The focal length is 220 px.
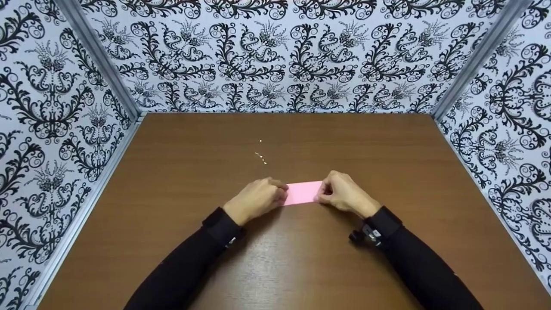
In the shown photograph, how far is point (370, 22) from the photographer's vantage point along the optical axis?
642 millimetres

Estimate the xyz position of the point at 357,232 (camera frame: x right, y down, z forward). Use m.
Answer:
(0.201, 0.192, 0.540)

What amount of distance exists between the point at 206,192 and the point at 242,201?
24.7 centimetres

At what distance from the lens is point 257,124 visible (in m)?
0.858

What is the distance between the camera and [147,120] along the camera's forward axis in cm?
84.6

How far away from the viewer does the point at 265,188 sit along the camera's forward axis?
0.536 m

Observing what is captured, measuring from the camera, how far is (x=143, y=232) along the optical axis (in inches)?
27.01

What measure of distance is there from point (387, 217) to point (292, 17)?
22.46 inches

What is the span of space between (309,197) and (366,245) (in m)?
0.184

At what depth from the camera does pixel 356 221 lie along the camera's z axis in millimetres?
584

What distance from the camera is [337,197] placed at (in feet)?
1.844

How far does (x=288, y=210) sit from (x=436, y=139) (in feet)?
1.917

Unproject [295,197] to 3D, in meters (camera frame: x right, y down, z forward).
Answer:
(0.059, 0.124, 0.635)

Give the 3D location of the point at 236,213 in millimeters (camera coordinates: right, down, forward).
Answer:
(-82, 130, 488)

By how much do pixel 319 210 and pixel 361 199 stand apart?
12.4 cm

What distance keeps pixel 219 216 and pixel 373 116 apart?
0.711 m

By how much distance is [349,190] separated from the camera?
0.541 meters

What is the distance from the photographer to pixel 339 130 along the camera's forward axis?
83.9 cm
